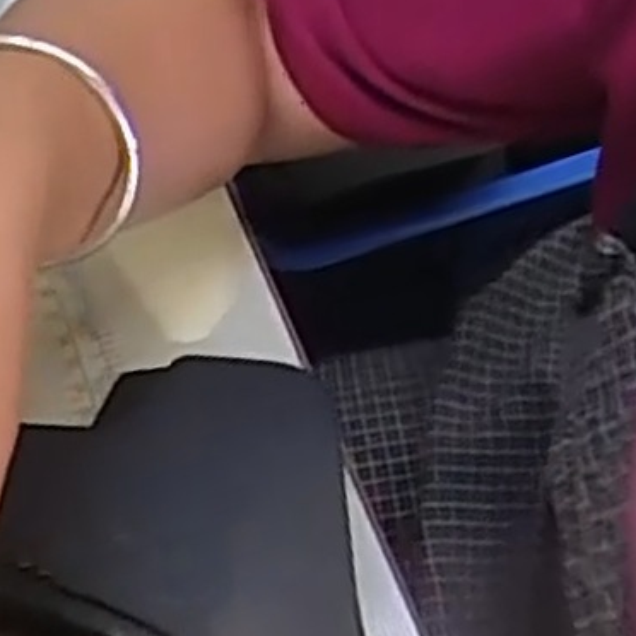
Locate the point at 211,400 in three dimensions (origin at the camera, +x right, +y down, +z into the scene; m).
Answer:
(-0.032, 0.024, 0.378)

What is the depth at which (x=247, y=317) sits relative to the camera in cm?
46.5

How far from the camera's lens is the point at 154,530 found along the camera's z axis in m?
0.360

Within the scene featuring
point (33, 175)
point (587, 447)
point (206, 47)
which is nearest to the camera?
point (33, 175)

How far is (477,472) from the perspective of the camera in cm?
59.7

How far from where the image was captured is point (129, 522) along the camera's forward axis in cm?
36.0

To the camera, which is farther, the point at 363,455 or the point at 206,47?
the point at 363,455

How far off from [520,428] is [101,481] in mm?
283

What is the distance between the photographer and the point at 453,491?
0.596 metres

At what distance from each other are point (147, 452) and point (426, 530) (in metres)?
0.251

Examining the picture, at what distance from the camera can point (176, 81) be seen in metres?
0.382

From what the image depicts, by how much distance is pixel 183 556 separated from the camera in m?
0.358

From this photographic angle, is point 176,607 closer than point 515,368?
Yes

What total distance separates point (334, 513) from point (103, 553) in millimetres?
66

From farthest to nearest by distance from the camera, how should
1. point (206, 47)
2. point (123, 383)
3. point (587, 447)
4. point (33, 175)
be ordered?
1. point (123, 383)
2. point (206, 47)
3. point (587, 447)
4. point (33, 175)

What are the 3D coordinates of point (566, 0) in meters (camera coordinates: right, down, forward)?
(0.066, -0.085, 0.340)

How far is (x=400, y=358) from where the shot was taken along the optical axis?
0.648 m

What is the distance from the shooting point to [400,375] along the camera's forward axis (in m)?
0.635

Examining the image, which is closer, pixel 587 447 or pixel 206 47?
pixel 587 447

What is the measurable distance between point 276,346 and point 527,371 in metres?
0.190

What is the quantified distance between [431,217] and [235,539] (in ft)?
1.168

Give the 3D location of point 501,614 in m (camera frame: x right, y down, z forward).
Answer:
(0.081, 0.131, 0.581)

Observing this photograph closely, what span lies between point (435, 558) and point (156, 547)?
255mm
